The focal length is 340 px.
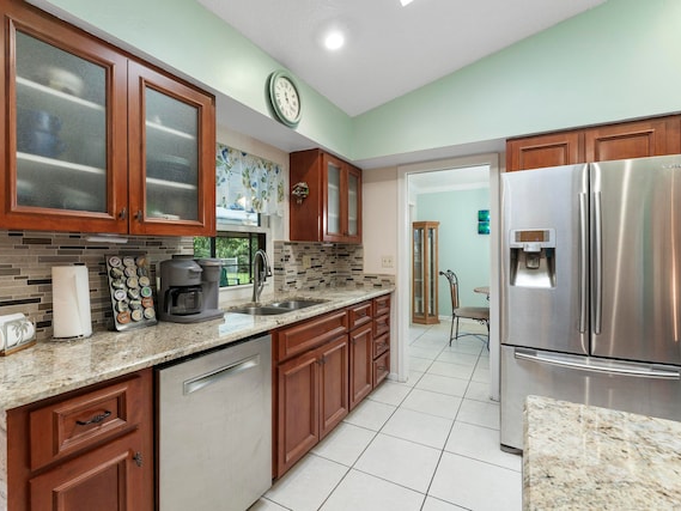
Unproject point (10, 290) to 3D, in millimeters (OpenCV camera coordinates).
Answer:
(-1310, 137, 1313)

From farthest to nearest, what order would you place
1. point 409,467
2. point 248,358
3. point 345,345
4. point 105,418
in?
point 345,345 > point 409,467 > point 248,358 > point 105,418

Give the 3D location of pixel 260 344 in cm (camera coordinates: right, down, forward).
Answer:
(-38, 42, 162)

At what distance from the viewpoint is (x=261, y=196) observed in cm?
261

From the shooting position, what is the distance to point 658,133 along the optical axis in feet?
6.98

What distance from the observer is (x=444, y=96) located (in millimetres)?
2706

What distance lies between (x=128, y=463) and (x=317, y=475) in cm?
115

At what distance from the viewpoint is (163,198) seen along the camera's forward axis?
1.58 m

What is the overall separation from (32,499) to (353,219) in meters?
2.86

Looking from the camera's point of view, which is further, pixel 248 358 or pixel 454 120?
pixel 454 120

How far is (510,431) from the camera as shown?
218 centimetres

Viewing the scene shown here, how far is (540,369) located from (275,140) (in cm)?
234

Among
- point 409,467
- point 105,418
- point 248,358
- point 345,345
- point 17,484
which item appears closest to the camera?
point 17,484

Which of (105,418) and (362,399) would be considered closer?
(105,418)

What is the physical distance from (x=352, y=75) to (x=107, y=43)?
162 centimetres

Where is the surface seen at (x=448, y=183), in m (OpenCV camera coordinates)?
(1.80, -1.21, 5.85)

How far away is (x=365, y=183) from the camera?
352cm

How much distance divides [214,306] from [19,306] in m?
0.81

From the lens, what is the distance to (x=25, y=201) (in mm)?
1125

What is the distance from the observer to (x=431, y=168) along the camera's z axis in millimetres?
3204

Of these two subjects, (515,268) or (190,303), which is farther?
(515,268)

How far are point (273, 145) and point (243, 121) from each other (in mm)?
535

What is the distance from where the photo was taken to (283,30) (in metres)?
1.93
